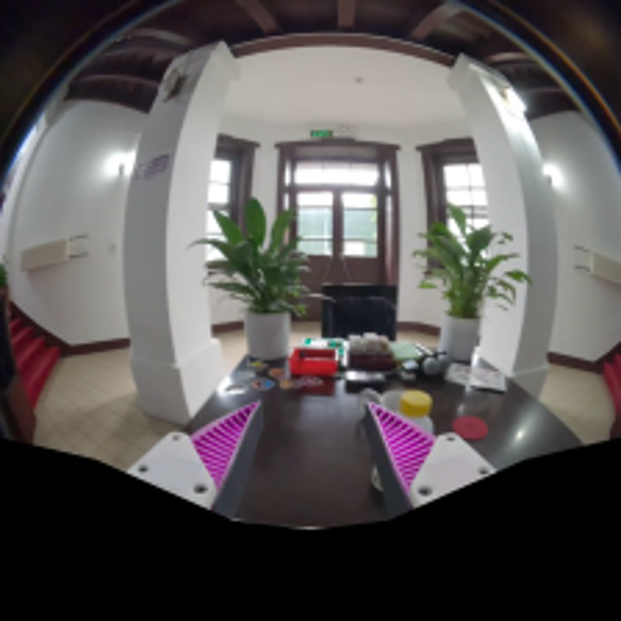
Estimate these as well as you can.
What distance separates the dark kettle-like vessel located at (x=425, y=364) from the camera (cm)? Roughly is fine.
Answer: around 64 centimetres
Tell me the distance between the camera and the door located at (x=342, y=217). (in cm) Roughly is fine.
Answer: around 363 centimetres
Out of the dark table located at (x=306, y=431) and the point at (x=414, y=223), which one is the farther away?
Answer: the point at (x=414, y=223)
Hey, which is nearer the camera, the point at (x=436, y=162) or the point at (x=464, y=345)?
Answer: the point at (x=464, y=345)
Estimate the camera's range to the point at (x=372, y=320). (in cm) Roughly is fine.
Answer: around 121 centimetres
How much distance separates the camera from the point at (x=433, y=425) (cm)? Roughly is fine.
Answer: around 43 centimetres
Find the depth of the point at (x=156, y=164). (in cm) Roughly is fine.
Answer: around 104 centimetres
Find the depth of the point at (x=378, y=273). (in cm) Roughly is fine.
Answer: around 372 centimetres
